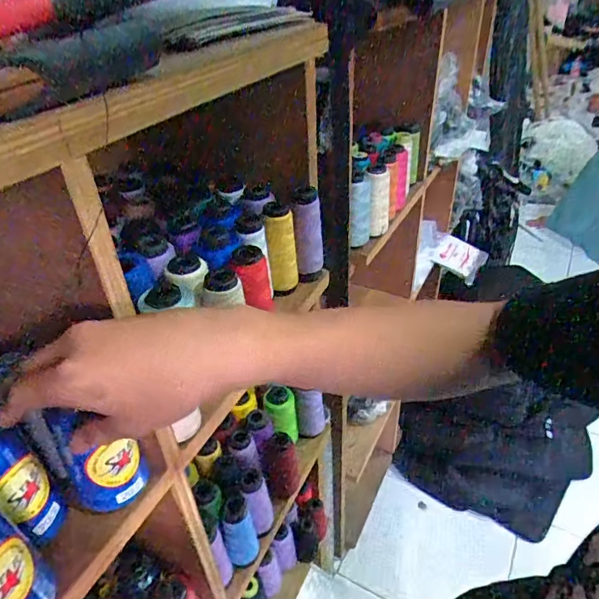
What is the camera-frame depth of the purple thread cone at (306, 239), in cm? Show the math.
Opposite edges: (304, 188), (312, 280)
Physical size across the view ≈ 11.4 cm
Apparent size = √((312 − 304)² + (280 − 188)²) = 92 px
Focal length ≈ 470 px
Distance from the camera = focal length × physical size ÷ apparent size = 470 × 11.4 ÷ 92 = 58.2 cm
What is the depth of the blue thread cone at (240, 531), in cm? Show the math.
Opposite edges: (228, 497), (248, 566)
Physical size across the view ≈ 9.5 cm
Apparent size = √((248 − 228)² + (566 − 497)²) = 72 px
Distance from the camera = focal length × physical size ÷ apparent size = 470 × 9.5 ÷ 72 = 62.0 cm
